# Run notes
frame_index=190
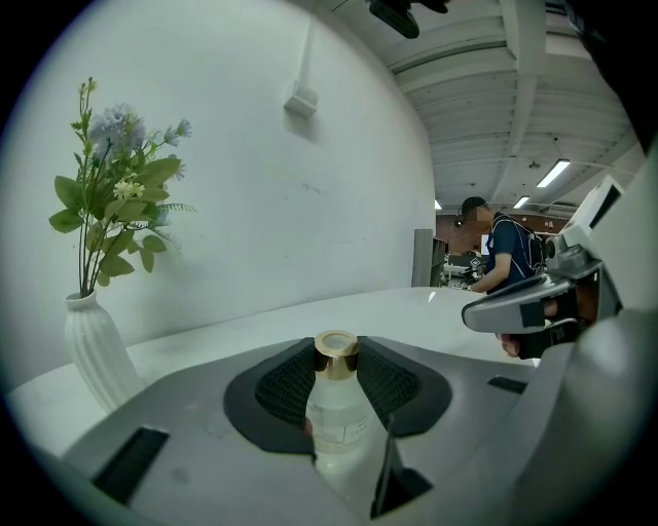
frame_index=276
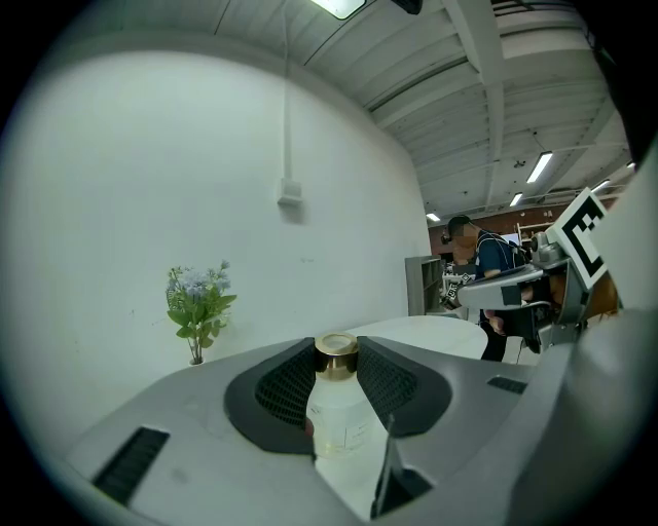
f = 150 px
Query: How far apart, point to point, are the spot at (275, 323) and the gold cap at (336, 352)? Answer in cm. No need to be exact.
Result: ~45cm
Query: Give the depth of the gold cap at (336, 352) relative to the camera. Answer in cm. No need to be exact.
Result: ~10cm
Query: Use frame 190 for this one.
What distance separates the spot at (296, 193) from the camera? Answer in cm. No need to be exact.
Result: ~36cm
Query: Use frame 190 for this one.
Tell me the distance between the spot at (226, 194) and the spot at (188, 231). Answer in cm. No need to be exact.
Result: ~10cm
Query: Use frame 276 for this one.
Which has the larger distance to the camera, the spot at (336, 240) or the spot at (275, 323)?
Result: The spot at (336, 240)
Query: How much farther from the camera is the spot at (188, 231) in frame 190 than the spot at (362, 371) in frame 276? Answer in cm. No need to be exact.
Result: 12cm
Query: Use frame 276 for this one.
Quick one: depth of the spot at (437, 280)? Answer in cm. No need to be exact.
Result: ~141cm
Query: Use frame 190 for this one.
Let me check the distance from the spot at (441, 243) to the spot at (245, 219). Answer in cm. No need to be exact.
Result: ~155cm
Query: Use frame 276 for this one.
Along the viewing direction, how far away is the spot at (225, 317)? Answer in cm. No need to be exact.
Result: ~39cm
